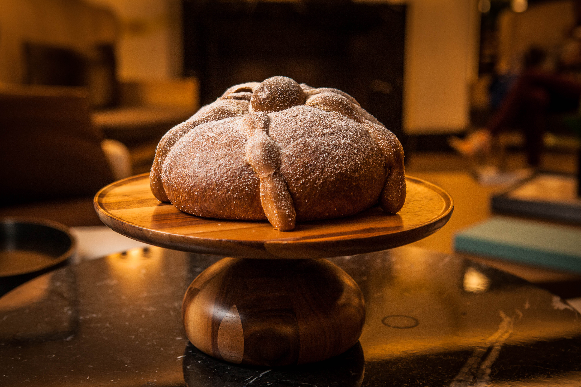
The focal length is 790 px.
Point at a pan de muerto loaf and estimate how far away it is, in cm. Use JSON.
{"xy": [279, 156], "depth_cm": 64.9}
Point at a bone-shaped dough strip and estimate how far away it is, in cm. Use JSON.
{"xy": [268, 172], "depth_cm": 63.9}
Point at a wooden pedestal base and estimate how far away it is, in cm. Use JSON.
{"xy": [272, 311], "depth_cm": 66.9}
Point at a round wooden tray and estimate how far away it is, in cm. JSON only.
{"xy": [262, 237], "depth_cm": 59.9}
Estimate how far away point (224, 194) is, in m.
0.646
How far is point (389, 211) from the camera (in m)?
0.681
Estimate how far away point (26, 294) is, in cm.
82.1
